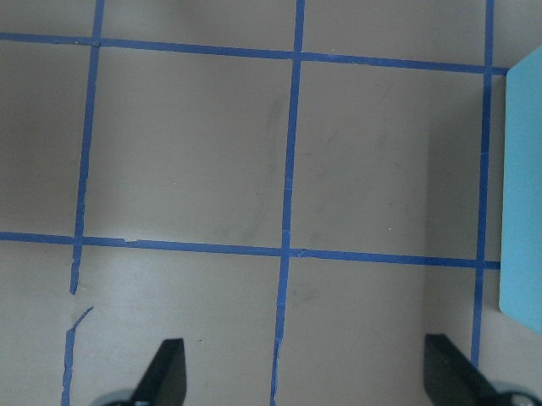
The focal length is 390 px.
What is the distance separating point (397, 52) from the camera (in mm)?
482

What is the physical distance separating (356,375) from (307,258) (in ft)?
0.498

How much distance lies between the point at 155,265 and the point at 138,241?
3.5cm

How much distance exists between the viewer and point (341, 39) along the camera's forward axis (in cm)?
48.0

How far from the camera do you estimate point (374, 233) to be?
18.74 inches

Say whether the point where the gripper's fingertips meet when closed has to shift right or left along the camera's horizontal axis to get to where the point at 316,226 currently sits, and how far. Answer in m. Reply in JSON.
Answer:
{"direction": "right", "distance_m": 0.041}

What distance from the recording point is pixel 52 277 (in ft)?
1.525

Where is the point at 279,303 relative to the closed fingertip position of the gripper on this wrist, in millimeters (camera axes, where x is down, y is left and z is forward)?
(62, 4, 311)

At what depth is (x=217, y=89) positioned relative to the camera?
1.558ft

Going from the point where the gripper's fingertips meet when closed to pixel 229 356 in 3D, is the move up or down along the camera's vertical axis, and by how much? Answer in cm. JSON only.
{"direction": "down", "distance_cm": 12.5}

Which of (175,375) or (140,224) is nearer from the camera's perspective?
(175,375)

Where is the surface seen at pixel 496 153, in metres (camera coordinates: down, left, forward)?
(-0.061, -0.274, 0.482)

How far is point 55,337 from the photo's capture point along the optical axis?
18.25 inches

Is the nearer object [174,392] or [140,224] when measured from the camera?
[174,392]

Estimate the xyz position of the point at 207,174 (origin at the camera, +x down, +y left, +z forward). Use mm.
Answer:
(-34, 79, 472)

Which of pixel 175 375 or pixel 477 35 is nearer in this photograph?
pixel 175 375

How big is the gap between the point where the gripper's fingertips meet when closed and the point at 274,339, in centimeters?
32.8

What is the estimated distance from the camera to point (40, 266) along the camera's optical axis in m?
0.465

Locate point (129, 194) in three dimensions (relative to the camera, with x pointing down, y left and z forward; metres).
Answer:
(-0.010, 0.170, 0.469)

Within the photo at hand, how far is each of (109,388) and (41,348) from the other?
0.093 meters

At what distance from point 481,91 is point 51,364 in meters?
0.614

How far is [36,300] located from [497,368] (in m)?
0.558

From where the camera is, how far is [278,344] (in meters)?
0.470

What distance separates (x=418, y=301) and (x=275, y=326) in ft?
0.575

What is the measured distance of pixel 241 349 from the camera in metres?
0.469
